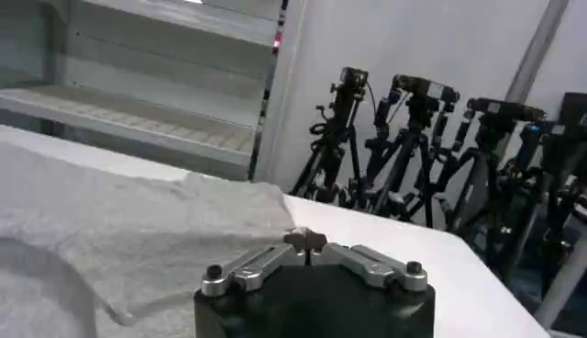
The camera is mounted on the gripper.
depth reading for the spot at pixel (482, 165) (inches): 42.0
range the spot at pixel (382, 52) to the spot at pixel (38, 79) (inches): 55.4
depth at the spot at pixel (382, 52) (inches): 52.4
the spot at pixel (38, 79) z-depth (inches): 46.4
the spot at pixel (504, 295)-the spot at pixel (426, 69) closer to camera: spot at pixel (504, 295)
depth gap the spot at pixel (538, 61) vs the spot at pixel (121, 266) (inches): 41.3
